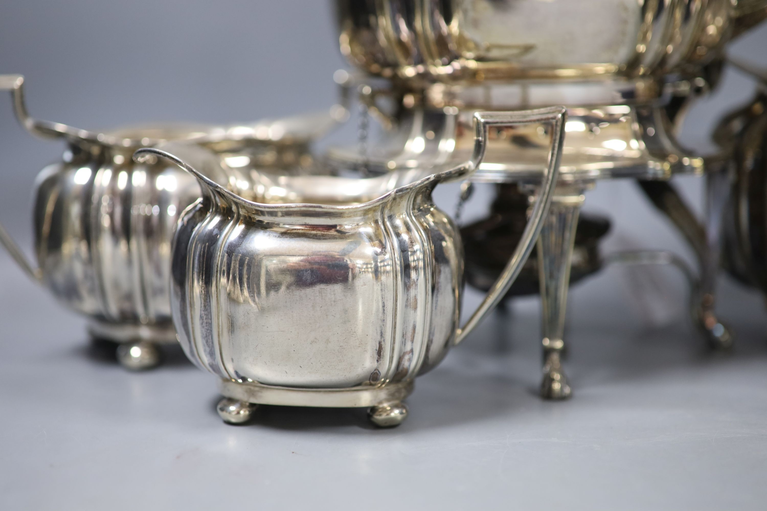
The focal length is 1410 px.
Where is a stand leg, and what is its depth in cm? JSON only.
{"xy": [556, 286], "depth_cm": 49.3}
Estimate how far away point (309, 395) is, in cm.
45.5
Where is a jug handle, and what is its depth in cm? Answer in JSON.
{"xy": [537, 210], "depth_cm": 47.1}
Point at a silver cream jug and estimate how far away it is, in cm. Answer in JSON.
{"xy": [331, 282], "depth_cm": 44.1}
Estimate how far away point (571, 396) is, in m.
0.500
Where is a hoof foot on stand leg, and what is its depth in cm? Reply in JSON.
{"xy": [554, 380], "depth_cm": 49.6}
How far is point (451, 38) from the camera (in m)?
0.506
